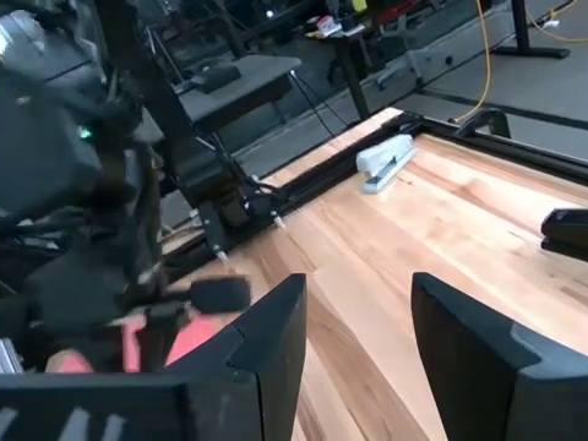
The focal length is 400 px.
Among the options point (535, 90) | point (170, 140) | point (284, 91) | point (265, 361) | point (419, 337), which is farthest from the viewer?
point (535, 90)

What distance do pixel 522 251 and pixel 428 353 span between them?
0.377 m

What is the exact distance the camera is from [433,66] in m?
3.507

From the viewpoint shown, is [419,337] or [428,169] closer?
[419,337]

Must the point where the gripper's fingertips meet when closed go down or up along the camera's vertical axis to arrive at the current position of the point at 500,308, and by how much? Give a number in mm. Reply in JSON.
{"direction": "down", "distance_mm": 65}

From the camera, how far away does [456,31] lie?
11.920 feet

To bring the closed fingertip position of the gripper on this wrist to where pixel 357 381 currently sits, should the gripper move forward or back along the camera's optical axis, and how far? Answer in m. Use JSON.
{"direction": "forward", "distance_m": 0.263}

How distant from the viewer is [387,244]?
51.1 cm

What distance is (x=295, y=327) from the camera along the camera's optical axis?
0.083 meters

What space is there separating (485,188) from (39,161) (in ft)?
1.618

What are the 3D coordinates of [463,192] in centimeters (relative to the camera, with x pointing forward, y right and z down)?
(52.6, 23.2, -3.8)

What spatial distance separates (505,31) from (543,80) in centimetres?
127.9

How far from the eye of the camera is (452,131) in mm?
645

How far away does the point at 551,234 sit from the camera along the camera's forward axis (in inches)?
14.86

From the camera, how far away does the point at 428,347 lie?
0.091m

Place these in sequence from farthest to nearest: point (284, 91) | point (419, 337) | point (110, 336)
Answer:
point (284, 91), point (110, 336), point (419, 337)

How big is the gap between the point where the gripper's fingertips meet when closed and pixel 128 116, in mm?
186

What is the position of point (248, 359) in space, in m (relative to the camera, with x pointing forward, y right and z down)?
(0.062, -0.007, 0.021)

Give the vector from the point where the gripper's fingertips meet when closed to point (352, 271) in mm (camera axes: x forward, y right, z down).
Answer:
(392, 55, 46)

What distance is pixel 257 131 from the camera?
362.6 centimetres

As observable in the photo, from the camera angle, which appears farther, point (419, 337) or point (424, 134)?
point (424, 134)

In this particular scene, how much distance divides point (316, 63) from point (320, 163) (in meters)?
3.175

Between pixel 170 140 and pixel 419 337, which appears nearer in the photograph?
pixel 419 337

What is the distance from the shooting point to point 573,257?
0.369 m

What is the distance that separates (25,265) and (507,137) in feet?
2.440

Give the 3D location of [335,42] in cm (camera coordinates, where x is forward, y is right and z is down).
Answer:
(249.2, 26.3, -112.7)

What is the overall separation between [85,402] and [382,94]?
3.754 m
